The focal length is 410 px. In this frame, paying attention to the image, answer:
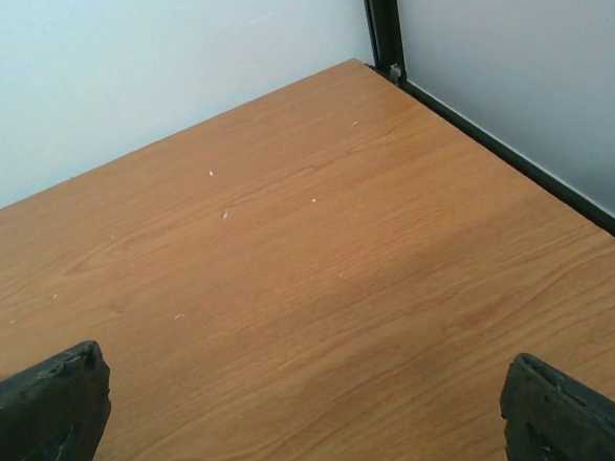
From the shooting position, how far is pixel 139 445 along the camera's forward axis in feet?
0.70

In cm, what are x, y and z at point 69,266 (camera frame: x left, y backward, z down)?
(20.9, -35.5, 3.2)

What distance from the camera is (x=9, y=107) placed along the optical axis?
1.433ft

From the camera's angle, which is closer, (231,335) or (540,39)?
(231,335)

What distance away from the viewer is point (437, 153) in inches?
12.73

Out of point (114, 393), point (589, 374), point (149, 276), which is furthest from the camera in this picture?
point (149, 276)

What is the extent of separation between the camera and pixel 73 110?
45.8 centimetres

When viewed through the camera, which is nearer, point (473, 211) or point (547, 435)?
point (547, 435)

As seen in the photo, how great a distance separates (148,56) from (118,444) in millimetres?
393

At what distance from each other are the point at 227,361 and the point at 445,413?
12.1cm

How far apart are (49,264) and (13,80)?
0.699ft

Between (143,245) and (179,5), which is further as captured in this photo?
(179,5)

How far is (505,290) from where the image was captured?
22.0 centimetres

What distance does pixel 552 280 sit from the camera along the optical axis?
0.710 feet

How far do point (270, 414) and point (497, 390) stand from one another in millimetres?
108

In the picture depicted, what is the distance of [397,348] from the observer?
0.701 feet

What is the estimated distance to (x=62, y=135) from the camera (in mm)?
470

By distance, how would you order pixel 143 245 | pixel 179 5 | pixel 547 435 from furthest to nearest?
1. pixel 179 5
2. pixel 143 245
3. pixel 547 435

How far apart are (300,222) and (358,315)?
0.325 feet

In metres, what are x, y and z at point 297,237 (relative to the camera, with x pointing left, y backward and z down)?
(0.008, -0.299, 0.005)

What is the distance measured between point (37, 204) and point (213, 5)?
30.4 centimetres

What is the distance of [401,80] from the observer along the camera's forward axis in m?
0.52

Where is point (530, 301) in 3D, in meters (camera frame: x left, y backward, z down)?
(-0.115, -0.211, 0.036)
